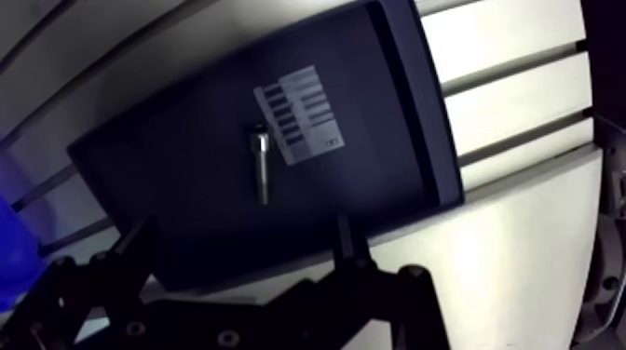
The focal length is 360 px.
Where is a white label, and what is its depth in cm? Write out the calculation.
Pixel: (292, 100)
Edge pixels: (282, 76), (315, 155)
Size in the image = √((315 − 282)² + (155 − 76)²) = 86 px
Real size ≈ 4.9 cm
Distance = focal length × real size / size in the image = 360 × 4.9 / 86 = 20.5 cm
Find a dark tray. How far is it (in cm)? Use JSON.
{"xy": [164, 160], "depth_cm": 21.0}
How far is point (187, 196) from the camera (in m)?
0.222
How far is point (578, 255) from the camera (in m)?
0.239
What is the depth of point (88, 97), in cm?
19.5
